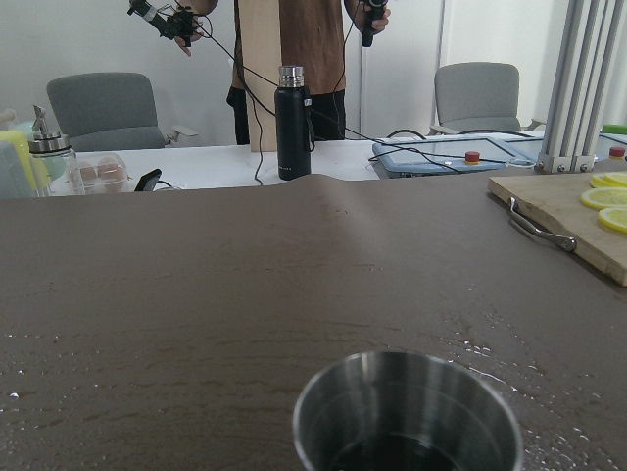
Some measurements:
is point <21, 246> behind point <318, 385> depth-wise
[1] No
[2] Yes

2

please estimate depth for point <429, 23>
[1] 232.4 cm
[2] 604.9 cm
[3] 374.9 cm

1

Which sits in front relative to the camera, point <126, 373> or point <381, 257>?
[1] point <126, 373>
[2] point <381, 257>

1

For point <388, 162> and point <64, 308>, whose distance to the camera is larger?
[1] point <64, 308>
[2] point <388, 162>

2

